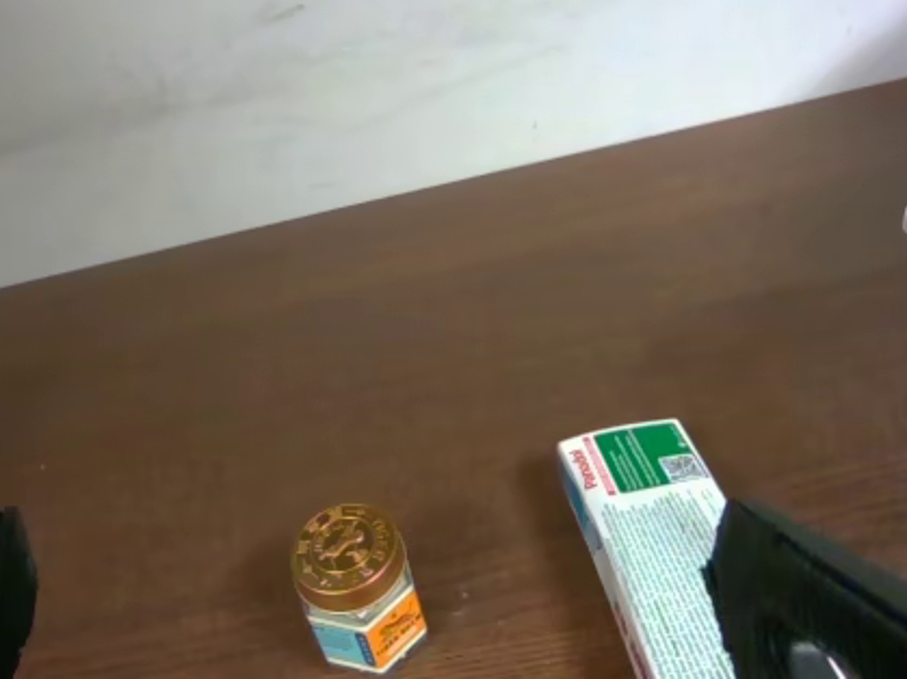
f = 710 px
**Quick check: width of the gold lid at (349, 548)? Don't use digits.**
four centimetres

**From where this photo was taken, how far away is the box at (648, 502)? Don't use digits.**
twenty-six centimetres

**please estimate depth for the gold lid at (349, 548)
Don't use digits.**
twenty-four centimetres

